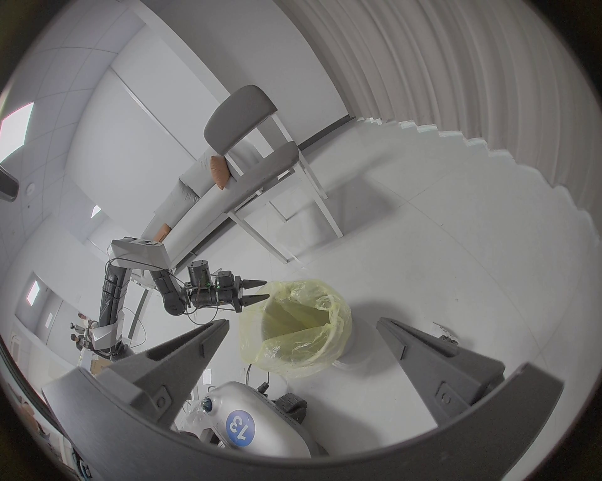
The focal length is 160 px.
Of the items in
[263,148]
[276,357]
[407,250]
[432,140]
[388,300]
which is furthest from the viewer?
[263,148]

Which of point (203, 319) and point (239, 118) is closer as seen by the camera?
point (239, 118)

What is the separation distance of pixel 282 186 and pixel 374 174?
66.3 cm

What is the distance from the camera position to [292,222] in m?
1.093

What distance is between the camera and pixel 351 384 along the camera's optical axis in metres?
0.383

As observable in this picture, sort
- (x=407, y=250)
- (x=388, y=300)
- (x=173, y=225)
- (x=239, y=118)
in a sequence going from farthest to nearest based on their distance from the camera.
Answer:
(x=173, y=225) > (x=239, y=118) > (x=407, y=250) > (x=388, y=300)

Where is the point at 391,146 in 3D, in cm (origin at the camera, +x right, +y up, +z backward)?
(67.7, 70.4, -99.9)

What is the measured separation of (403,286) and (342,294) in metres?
0.225

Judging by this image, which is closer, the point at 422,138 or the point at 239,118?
the point at 239,118

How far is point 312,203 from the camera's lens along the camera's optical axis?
1.099 meters

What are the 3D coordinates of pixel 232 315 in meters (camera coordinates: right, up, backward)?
(-0.402, -0.439, -0.865)

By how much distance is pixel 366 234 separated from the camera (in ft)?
2.300

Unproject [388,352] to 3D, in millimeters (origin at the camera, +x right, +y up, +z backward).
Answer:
(263, -337, -390)

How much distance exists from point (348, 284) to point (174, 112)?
8.513 feet

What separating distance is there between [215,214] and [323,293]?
4.982ft

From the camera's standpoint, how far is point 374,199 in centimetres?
79.3

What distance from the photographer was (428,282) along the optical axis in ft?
1.431

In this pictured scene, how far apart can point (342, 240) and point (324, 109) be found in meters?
1.966

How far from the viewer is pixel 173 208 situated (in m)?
1.817

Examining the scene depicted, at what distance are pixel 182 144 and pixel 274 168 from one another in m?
2.074

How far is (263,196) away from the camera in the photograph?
59.5 centimetres

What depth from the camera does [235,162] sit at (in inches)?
33.39

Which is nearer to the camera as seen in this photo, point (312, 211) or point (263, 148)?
point (312, 211)
